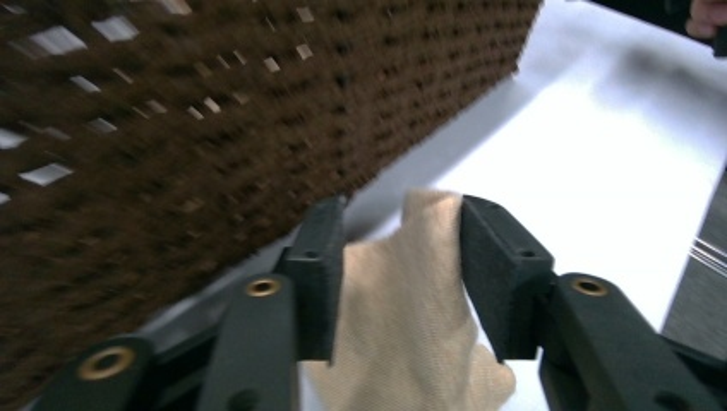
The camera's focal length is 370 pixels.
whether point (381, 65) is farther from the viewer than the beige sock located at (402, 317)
yes
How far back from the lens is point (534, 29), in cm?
34 centimeters
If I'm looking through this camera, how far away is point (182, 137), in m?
0.10 meters
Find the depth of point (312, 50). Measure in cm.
11 centimeters
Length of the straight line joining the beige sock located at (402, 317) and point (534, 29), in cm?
33 centimeters
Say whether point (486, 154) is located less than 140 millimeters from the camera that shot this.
no
